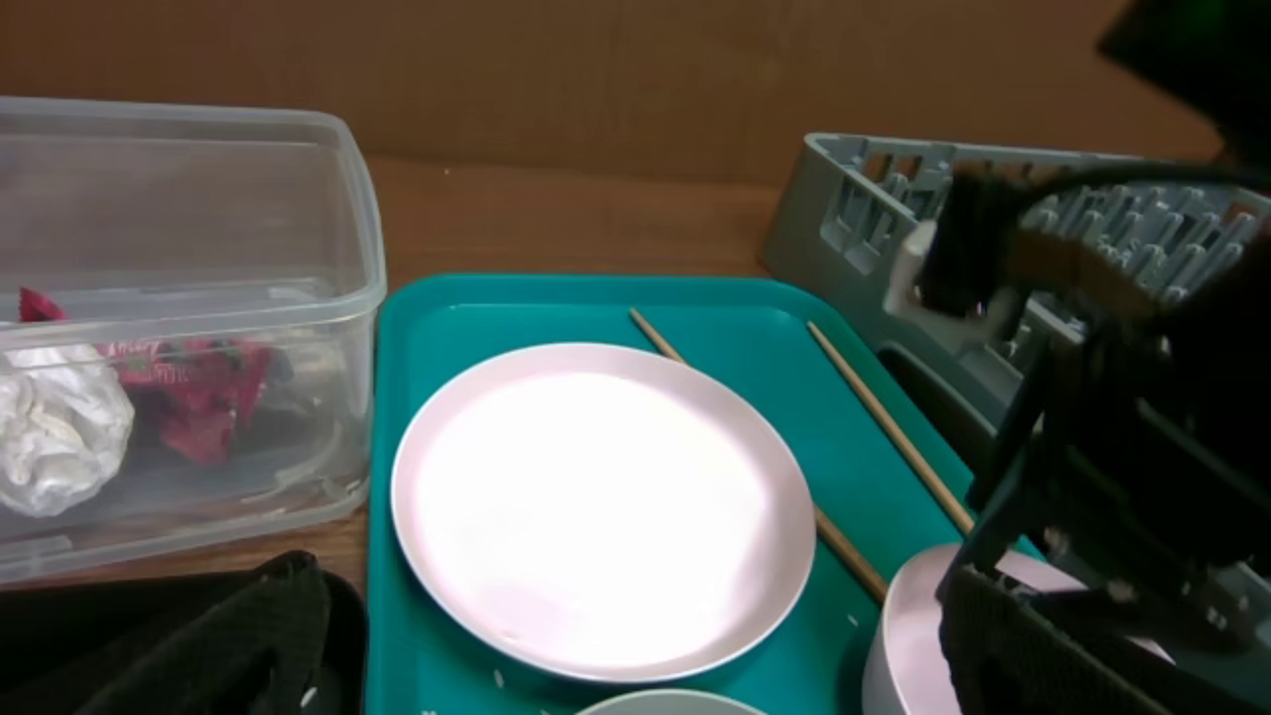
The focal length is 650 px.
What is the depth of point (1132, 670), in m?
0.063
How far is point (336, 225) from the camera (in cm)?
34.0
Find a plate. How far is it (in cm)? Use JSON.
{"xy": [606, 525], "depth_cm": 28.6}
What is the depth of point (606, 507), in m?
0.293
